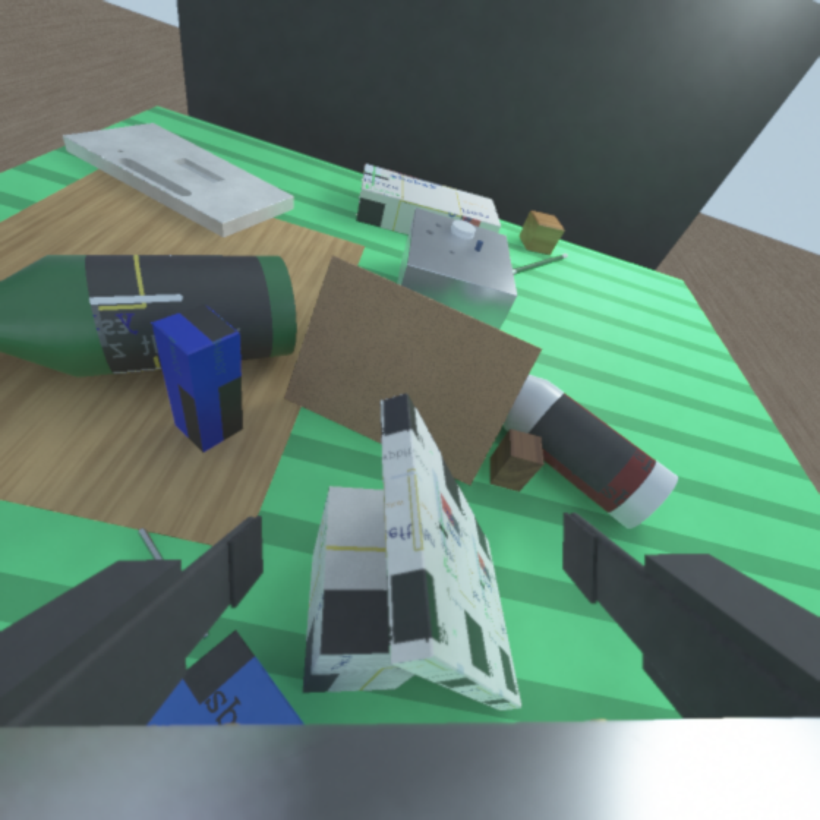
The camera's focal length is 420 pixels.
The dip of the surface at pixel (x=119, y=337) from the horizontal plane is 72 deg.
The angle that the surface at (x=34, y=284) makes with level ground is 35 deg.
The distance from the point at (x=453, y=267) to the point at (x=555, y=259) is 25.2 cm.
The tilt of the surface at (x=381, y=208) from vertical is 0 deg.
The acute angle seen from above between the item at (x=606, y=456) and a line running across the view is 42 deg.
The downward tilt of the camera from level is 46 deg.
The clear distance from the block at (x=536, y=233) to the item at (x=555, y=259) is 0.8 cm.
